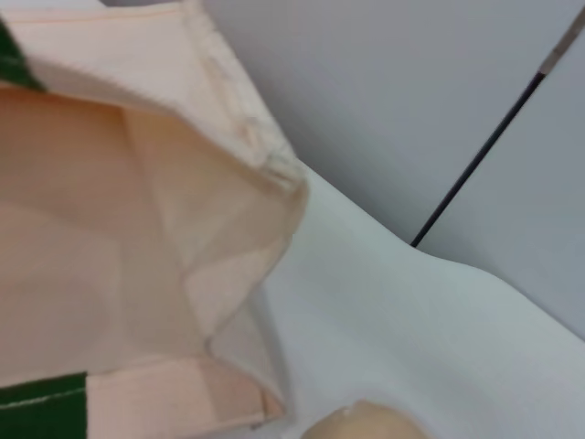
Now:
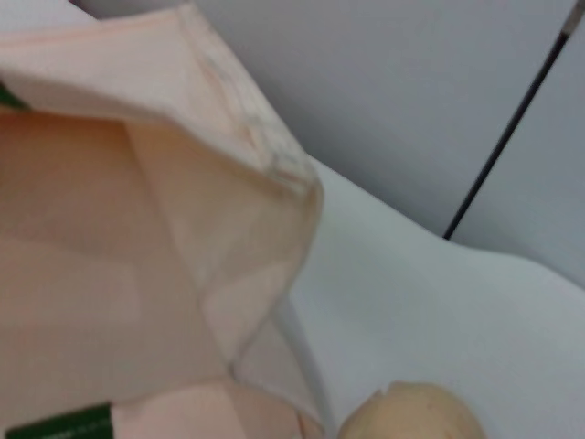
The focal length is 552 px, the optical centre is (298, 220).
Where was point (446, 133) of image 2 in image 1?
[424, 149]
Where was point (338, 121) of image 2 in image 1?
[324, 125]
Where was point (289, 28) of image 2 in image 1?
[286, 32]
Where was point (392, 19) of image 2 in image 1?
[385, 38]
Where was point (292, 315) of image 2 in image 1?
[266, 307]
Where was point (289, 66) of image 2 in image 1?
[282, 67]
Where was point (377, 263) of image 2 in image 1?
[348, 265]
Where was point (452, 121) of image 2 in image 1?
[430, 139]
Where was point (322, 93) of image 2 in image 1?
[311, 97]
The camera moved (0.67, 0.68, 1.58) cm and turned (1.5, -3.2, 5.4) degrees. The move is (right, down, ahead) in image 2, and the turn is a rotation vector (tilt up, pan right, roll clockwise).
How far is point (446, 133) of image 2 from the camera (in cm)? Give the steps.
Match in image 1: (424, 149)
Lens distortion: small
Without the rotation = (424, 149) rotated by (-1.5, 3.2, -5.4) degrees = (450, 150)
Disparity in y = 150 - 133 = 17 px
Pixels from centre = 150 - 220 = -70 px
Depth = (focal length * move down - pixels from centre * move ahead) / disparity = (552 * 0.68 - (-70) * 1.58) / 17 = (375.36 - (-110.6)) / 17 = 485.96 / 17 = 28.6 cm
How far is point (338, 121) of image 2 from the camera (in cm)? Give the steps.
Match in image 1: (324, 125)
Lens distortion: small
Without the rotation = (324, 125) rotated by (-1.5, 3.2, -5.4) degrees = (346, 136)
Disparity in y = 136 - 121 = 15 px
Pixels from centre = 136 - 220 = -84 px
Depth = (focal length * move down - pixels from centre * move ahead) / disparity = (552 * 0.68 - (-84) * 1.58) / 15 = (375.36 - (-132.72)) / 15 = 508.08 / 15 = 33.9 cm
